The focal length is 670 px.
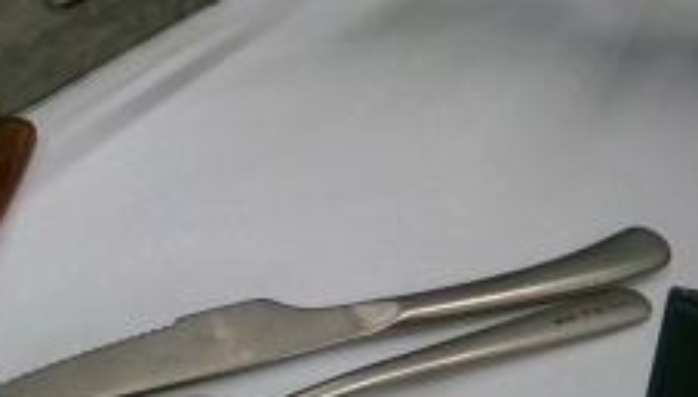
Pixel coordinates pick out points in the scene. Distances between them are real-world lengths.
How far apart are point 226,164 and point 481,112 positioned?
11.4cm

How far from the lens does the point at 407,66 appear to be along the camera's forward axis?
0.305m

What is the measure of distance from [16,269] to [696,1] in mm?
400

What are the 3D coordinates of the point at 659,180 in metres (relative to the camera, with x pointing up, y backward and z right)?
(0.006, -0.274, 0.118)

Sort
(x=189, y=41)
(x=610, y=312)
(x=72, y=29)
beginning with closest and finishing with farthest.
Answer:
1. (x=610, y=312)
2. (x=72, y=29)
3. (x=189, y=41)

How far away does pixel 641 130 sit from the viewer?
30.0 centimetres

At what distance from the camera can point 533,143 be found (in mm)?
277

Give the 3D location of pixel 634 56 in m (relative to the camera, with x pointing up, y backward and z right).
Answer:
(0.068, -0.353, 0.137)

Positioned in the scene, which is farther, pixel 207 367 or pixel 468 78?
pixel 468 78

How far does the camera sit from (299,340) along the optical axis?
17.5 centimetres

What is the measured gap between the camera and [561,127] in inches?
11.45

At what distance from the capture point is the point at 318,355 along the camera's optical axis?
0.174 metres

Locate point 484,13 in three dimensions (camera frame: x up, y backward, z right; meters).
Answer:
(0.092, -0.359, 0.066)

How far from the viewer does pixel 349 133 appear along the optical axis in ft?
0.845

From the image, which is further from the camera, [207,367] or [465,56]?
[465,56]

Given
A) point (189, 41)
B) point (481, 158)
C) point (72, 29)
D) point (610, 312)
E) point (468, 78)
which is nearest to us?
point (610, 312)

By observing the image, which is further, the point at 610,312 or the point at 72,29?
the point at 72,29

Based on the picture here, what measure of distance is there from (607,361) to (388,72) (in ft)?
0.504

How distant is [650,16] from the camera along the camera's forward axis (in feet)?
1.296

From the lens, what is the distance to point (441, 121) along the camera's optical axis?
0.276m

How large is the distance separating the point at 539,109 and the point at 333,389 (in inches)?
7.03

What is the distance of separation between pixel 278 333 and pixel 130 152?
0.090 meters

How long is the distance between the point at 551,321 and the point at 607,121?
0.132m
